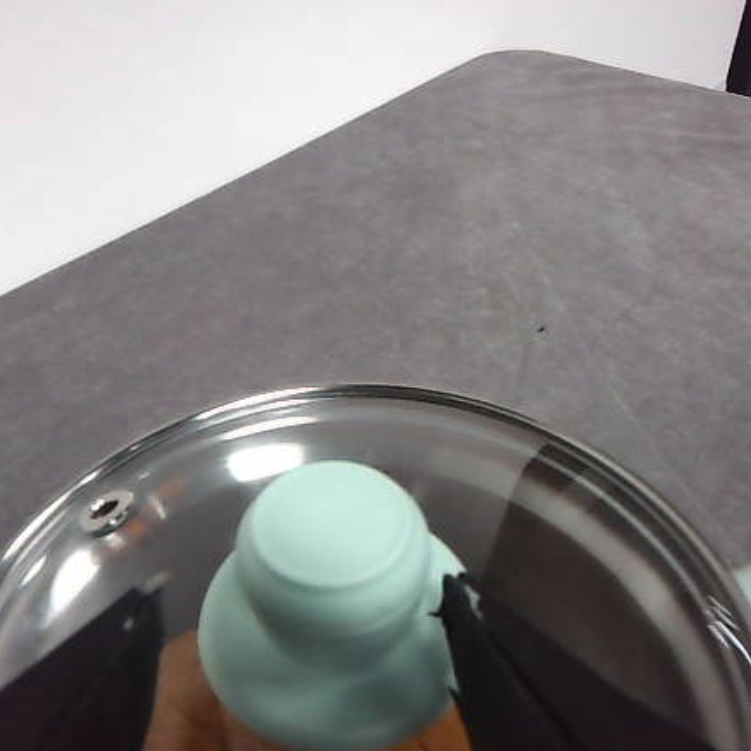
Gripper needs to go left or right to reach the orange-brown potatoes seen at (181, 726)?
Left, I think.
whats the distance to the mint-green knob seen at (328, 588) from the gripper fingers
The fingertips are 9 millimeters from the mint-green knob seen at (328, 588).
